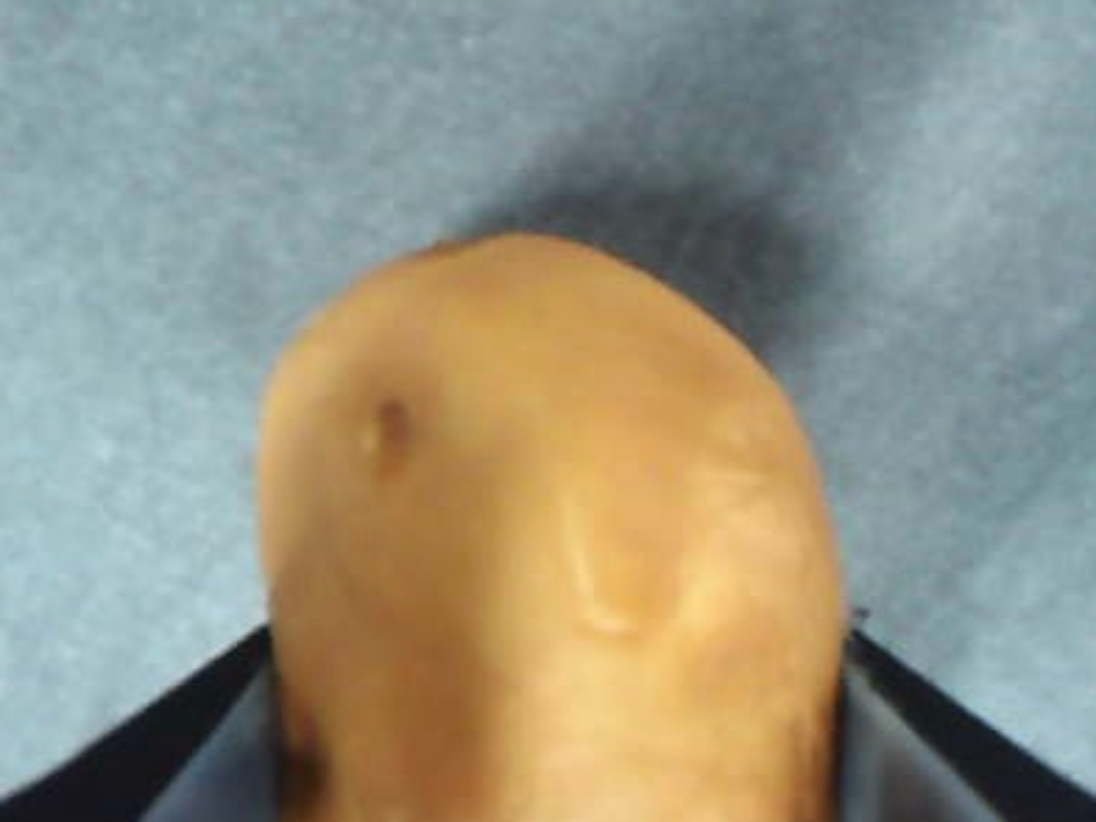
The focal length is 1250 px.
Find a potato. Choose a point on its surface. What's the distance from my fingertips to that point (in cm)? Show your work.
Where the fingertips would meet: pixel (570, 656), depth ≈ 13.4 cm
Potato: pixel (559, 592), depth ≈ 9.7 cm
Ahead = object depth − fingertip depth = 9.7 − 13.4 = -3.7 cm
Right of the fingertips ≈ -0.1 cm
Down from the fingertips ≈ -1.2 cm
Distance = √(ahead² + right² + down²) = √((-3.7)² + (-0.1)² + (-1.2)²) = 3.9 cm
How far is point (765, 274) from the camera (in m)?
0.157
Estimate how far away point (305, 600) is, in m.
0.109
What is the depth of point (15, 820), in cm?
8.8
